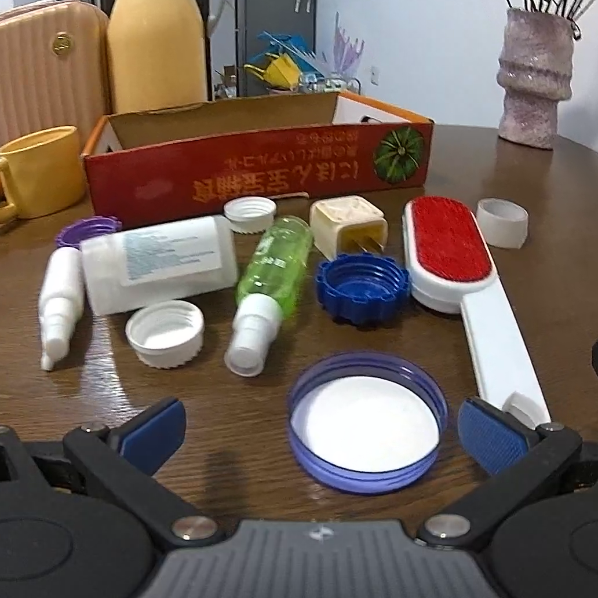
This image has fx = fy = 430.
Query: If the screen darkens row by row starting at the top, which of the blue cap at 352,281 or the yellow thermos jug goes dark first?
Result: the yellow thermos jug
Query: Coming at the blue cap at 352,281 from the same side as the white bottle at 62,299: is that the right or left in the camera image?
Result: left
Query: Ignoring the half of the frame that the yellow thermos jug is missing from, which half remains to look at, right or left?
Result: left
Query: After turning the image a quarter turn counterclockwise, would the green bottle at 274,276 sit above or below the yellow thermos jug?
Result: above
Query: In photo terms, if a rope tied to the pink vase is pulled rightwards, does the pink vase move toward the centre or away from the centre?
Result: away from the centre
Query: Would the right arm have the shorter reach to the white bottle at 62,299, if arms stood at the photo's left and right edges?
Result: no
